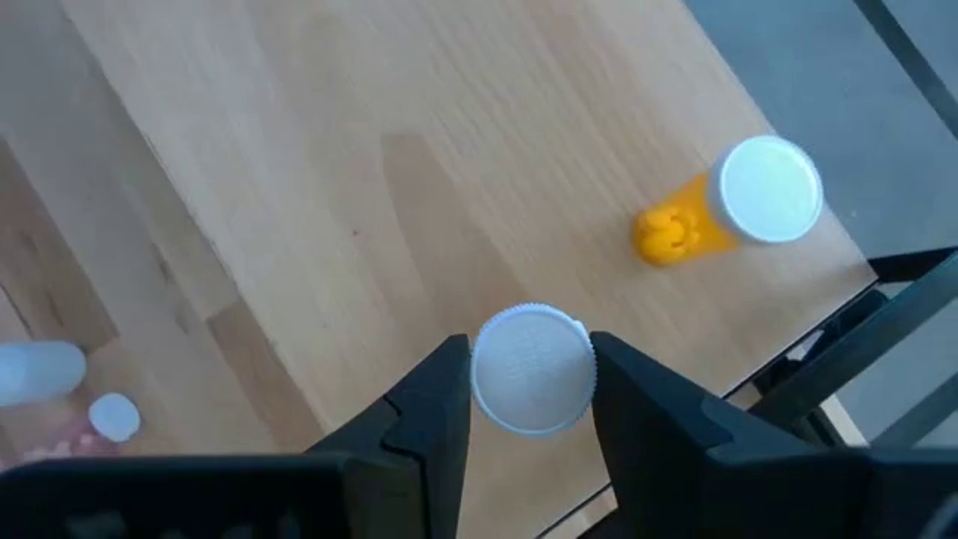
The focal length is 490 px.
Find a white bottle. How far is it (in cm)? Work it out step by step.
Position in the image: (41, 366)
Edge pixels: (42, 342), (42, 399)
Size in pixels = 399 - 342 = 57 px
Actual size ≈ 3.1 cm
Distance = focal length × actual size / size in pixels = 490 × 3.1 / 57 = 26.6 cm
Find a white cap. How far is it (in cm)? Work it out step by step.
Position in the image: (533, 354)
Edge pixels: (532, 304), (532, 436)
Size in pixels = 436 - 304 = 132 px
Actual size ≈ 2.6 cm
Distance = focal length × actual size / size in pixels = 490 × 2.6 / 132 = 9.7 cm
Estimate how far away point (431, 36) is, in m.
0.179
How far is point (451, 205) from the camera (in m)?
0.171
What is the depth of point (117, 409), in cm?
28.1
